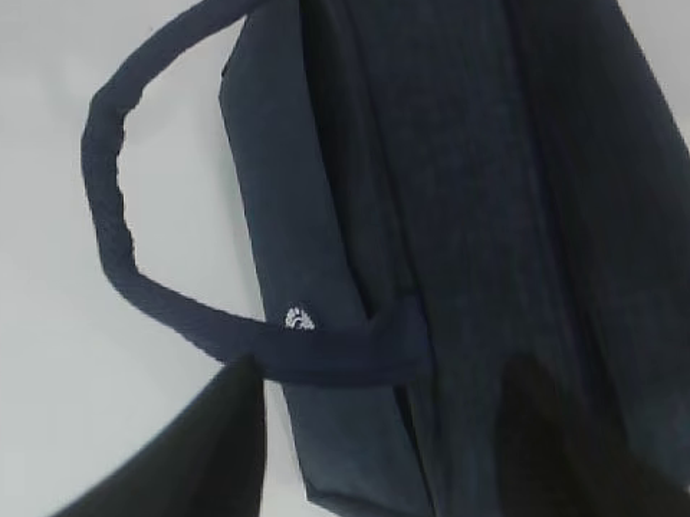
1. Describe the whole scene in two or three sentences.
A dark navy fabric item, which looks like a folded garment, lies on a plain pale surface. A narrow tube or strap of the same fabric curves out to the left and back across it, with a small white logo near the lower part of the item. Two dark, blurry gripper fingers reach in from the bottom of the view.
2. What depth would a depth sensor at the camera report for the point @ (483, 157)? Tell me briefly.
187 millimeters or so.
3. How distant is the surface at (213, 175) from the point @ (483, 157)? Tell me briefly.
About 206 millimeters apart.
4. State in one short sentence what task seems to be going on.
The gripper seems to be handling a dark cloth item, perhaps to fold or straighten it.
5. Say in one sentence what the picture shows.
The picture shows a dark navy piece of fabric, probably a garment, with a looping strip of cloth and a small white logo, lying on a pale surface in front of two dark gripper fingers.
